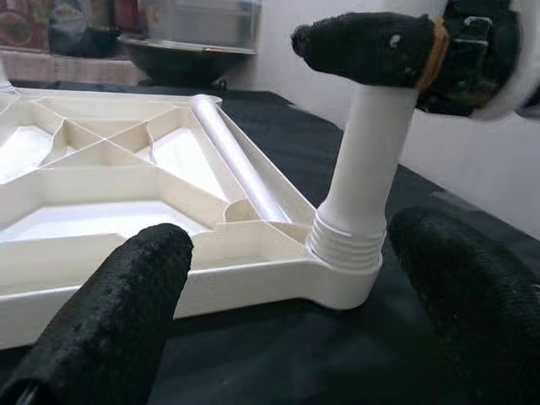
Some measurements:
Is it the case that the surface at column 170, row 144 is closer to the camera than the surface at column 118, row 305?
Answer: No.
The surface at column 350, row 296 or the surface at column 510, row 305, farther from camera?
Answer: The surface at column 350, row 296.
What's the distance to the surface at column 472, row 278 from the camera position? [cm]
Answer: 7.2 centimeters.
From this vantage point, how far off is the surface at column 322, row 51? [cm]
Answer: 18.2 centimeters.
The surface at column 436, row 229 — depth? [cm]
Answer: 8.1 centimeters.
